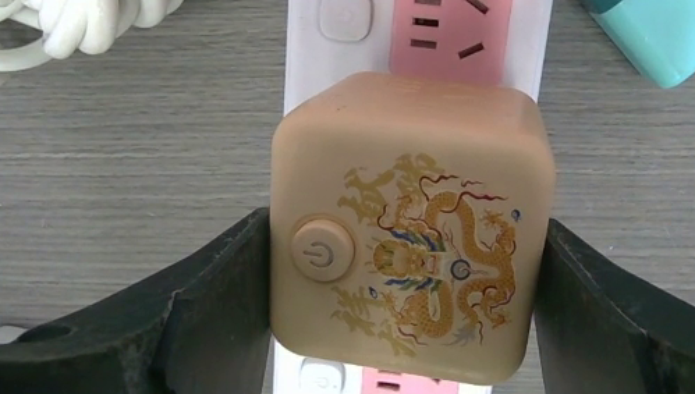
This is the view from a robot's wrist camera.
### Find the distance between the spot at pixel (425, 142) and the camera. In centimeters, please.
11.3

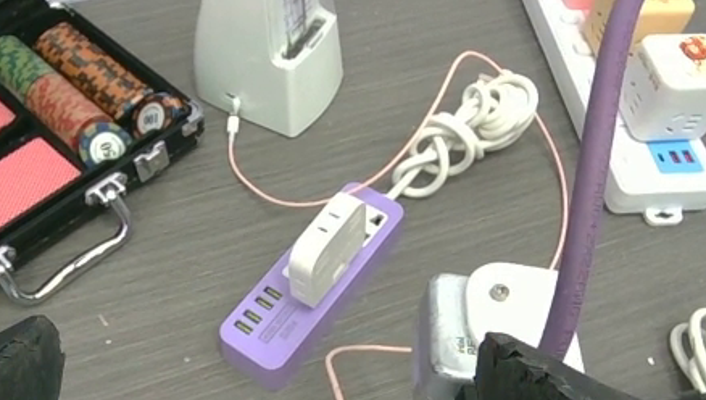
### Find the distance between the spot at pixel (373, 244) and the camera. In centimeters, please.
48.2

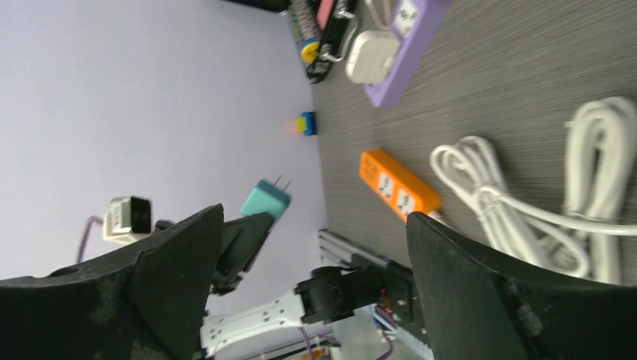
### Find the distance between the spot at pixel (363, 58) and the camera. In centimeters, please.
39.4

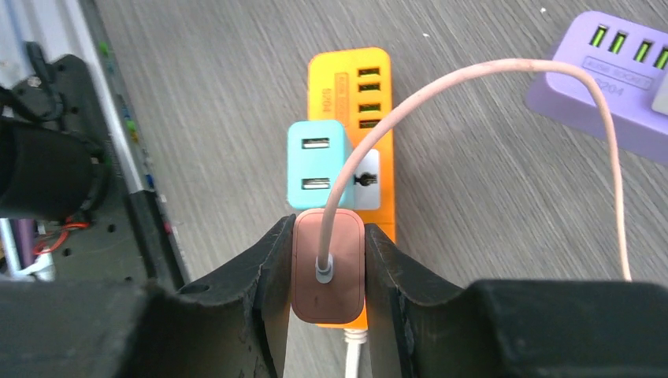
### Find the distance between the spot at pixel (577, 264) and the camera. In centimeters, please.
19.1

